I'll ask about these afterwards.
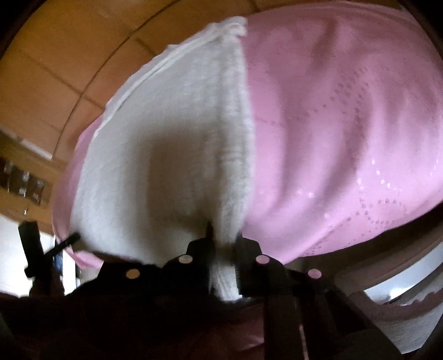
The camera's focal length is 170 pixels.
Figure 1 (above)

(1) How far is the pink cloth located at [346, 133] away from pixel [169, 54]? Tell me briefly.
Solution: Estimated: 31.6 cm.
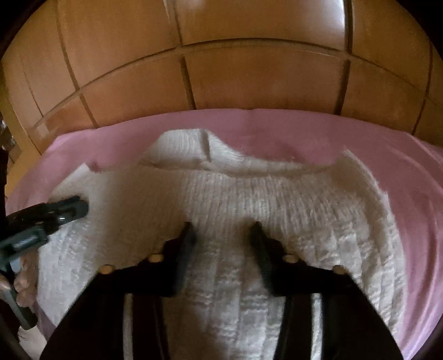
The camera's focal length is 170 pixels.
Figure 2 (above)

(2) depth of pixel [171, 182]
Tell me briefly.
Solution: 17.7 cm from the camera.
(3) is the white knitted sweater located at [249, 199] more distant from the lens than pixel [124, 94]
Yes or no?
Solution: No.
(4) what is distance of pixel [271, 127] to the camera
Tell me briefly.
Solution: Looks like 31.0 cm.
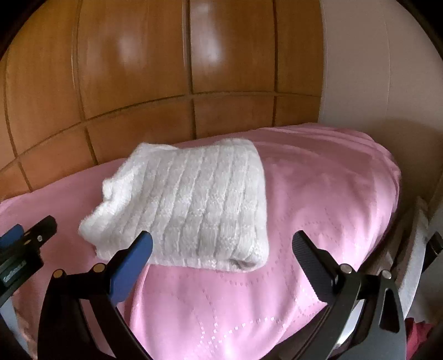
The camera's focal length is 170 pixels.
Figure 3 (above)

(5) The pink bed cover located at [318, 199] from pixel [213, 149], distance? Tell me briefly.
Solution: My estimate is 19.6 cm.
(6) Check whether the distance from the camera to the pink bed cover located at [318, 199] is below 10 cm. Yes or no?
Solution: No.
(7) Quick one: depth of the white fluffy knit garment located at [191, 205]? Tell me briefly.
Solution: I'd estimate 17.8 cm.
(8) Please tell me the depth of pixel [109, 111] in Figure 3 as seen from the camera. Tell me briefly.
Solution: 45.5 cm from the camera.
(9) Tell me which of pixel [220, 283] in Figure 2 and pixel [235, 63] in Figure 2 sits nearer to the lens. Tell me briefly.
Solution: Should be pixel [220, 283] in Figure 2.
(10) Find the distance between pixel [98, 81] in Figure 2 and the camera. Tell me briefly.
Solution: I'd say 31.7 cm.
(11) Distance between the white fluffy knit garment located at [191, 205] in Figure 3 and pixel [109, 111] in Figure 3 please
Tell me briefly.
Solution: Somewhere around 52.4 cm.
